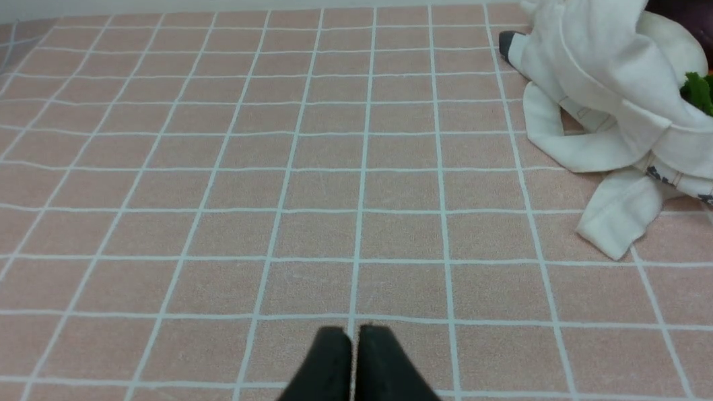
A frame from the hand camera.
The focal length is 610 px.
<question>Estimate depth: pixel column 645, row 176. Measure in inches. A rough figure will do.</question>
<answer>13</answer>
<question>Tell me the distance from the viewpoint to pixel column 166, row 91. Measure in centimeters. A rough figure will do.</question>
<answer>45</answer>
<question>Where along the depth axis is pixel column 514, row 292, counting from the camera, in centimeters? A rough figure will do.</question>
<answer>30</answer>
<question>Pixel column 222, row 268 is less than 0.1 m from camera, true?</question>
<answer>No.</answer>
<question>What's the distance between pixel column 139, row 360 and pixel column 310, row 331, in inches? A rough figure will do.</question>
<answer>3</answer>
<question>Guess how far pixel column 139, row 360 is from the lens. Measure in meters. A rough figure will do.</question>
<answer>0.27</answer>
